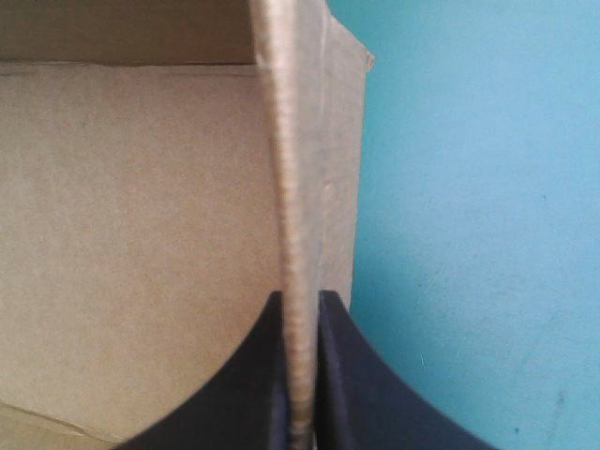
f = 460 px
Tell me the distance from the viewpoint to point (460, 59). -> Its depth is about 399 mm.
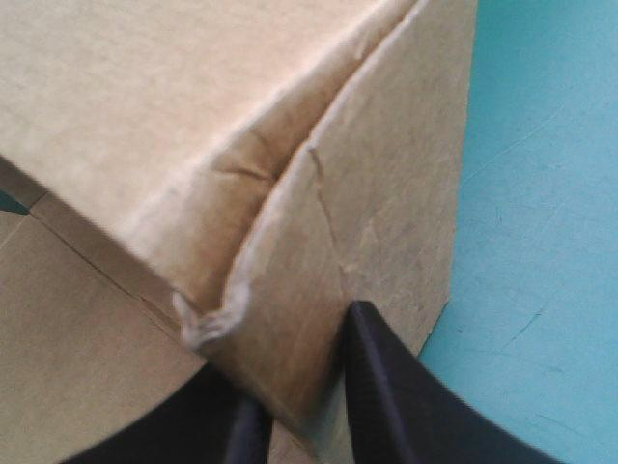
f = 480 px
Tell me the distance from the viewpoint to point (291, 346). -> Its depth is about 86 mm.
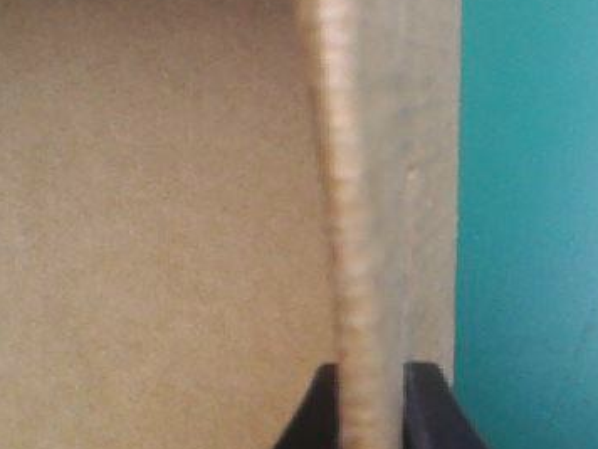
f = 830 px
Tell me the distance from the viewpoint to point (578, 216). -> Its depth is about 411 mm.
